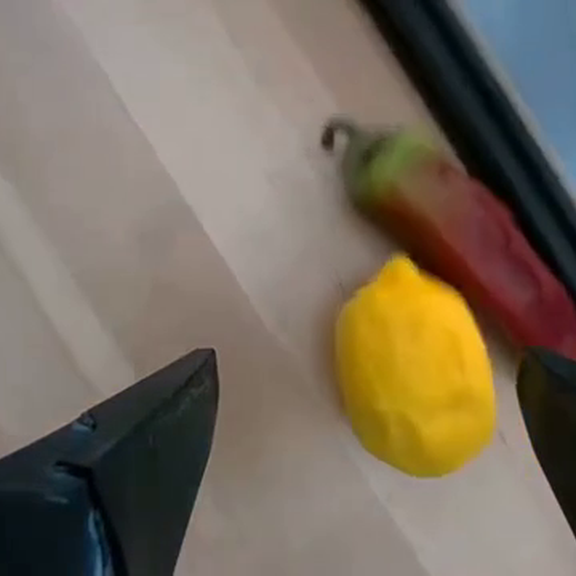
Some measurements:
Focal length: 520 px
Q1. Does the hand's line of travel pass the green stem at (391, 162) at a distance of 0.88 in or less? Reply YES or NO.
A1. NO.

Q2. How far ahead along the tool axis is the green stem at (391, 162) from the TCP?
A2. 7.7 cm from the fingertips.

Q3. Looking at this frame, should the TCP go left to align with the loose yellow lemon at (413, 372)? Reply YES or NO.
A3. NO.

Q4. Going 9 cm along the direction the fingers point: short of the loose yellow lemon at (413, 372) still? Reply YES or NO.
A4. NO.

